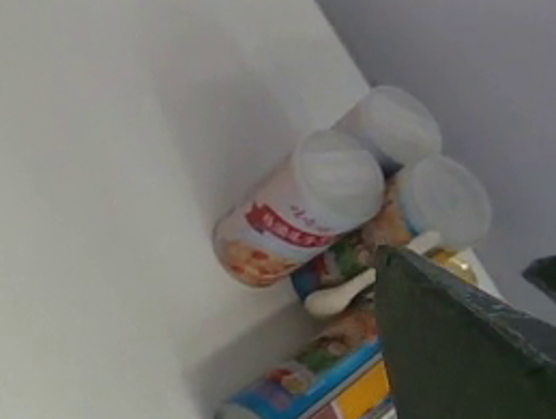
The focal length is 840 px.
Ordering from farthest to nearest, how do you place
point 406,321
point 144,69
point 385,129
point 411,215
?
point 144,69 → point 385,129 → point 411,215 → point 406,321

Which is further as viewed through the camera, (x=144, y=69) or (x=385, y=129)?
(x=144, y=69)

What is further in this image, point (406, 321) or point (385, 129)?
point (385, 129)

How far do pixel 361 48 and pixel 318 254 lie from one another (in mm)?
334

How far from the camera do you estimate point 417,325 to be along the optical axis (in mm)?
132

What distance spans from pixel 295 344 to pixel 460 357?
511 millimetres

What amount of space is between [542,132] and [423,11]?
0.152 m

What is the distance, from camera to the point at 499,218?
2.637 feet

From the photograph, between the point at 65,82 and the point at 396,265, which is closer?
the point at 396,265

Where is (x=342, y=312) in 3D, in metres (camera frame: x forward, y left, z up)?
(0.610, -0.043, -0.072)

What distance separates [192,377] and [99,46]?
268 millimetres

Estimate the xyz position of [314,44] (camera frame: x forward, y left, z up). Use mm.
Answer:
(779, -32, 153)

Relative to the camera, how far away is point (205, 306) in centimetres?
59.3

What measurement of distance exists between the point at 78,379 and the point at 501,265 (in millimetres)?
446

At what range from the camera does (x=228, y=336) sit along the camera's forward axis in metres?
0.593

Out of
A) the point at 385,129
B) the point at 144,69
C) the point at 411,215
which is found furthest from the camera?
the point at 144,69

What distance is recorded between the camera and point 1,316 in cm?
50.9

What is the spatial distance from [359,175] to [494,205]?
0.287 metres

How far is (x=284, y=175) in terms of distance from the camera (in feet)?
1.757

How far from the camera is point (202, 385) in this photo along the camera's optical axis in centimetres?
56.5

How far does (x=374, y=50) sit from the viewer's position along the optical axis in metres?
0.842

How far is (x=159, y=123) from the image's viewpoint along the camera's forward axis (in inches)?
25.33

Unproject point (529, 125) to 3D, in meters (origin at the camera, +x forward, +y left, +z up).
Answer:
(0.753, -0.211, 0.073)
